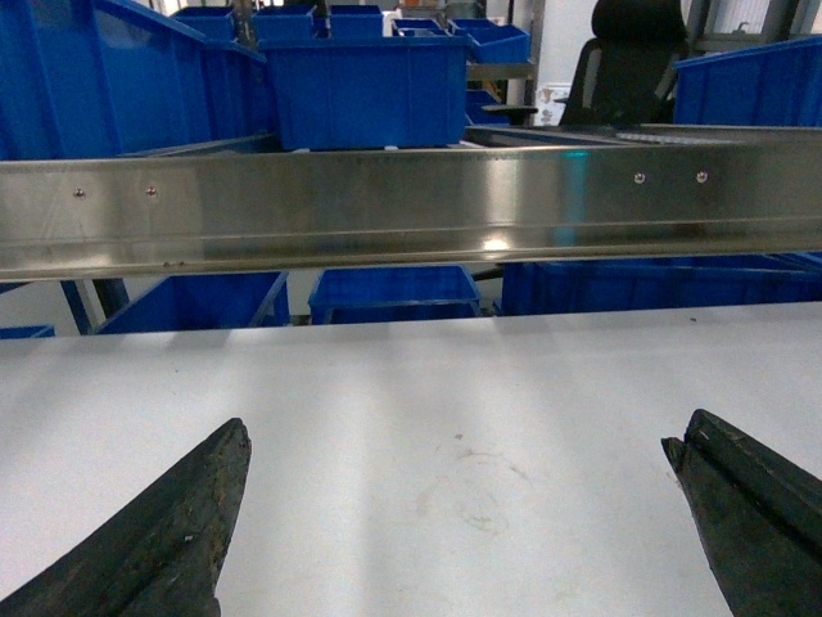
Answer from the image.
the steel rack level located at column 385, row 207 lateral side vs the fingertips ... left
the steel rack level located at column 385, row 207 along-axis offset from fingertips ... 359 millimeters
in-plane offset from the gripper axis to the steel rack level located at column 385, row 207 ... left by 38 millimeters, then down by 72 millimeters
